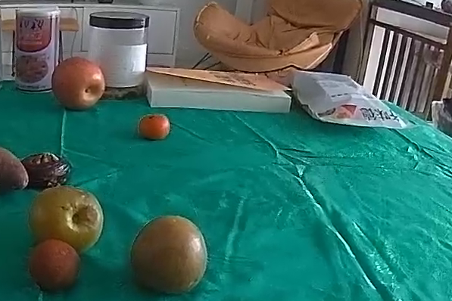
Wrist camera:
Query: After a horizontal flip of this frame, like a selfie preview, where would the small red fruit at pixel column 151, row 125 appear: left or right?
Result: right
Query: If a reach ended at the small red fruit at pixel column 151, row 125 instead of the dark brown round fruit at pixel column 51, row 262, which way must the arm go to fix it, right or left?
Result: left
Query: Suppose the red apple at pixel column 80, row 84 gets the label 'larger item' and the dark brown round fruit at pixel column 51, row 262 gets 'smaller item'. Is that labeling mistaken?
Result: no
Query: A case fits the dark brown round fruit at pixel column 51, row 262 snugly. Would there be room to spare if the red apple at pixel column 80, row 84 were put in it instead?
Result: no
Query: Someone says the small red fruit at pixel column 151, row 125 is farther from the camera than the dark brown round fruit at pixel column 51, row 262. Are they right?
Result: yes
